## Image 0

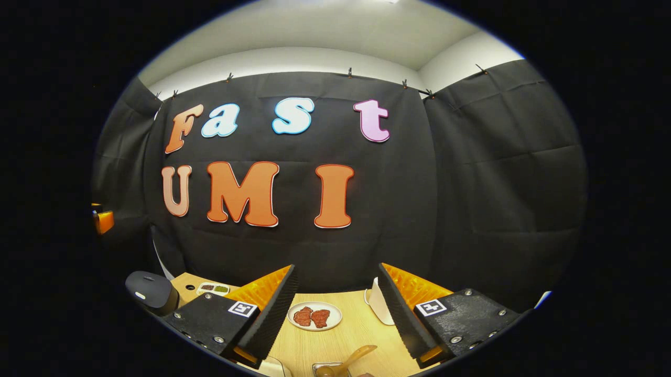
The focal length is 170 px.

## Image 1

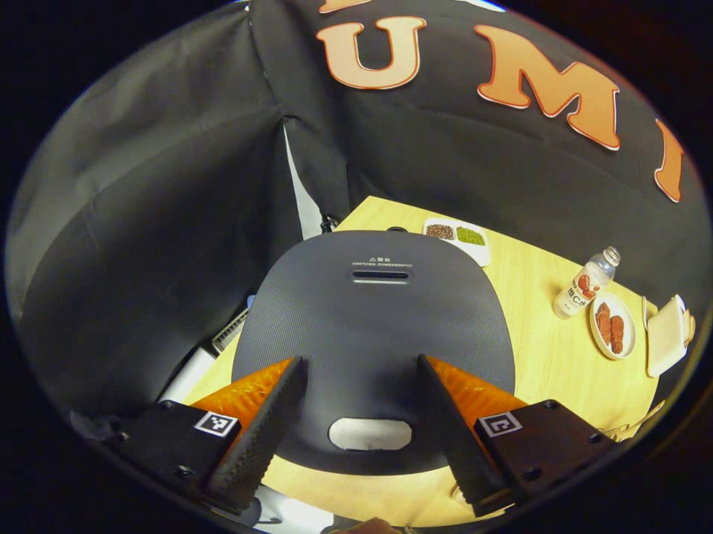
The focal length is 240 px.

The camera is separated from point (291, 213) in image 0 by 71.3 cm.
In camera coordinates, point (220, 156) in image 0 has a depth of 65.9 cm.
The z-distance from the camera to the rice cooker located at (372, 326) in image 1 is 17.0 cm.
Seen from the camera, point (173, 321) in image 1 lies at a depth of 61.5 cm.
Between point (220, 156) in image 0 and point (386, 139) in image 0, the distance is 83.5 cm.
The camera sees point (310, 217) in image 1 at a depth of 116.2 cm.
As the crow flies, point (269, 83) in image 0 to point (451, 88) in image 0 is 109.0 cm.
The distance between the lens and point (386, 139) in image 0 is 80.5 cm.
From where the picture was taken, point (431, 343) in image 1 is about 15.9 cm away.
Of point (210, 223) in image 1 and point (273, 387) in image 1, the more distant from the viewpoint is point (210, 223) in image 1.
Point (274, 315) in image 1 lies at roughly 17.7 cm from the camera.
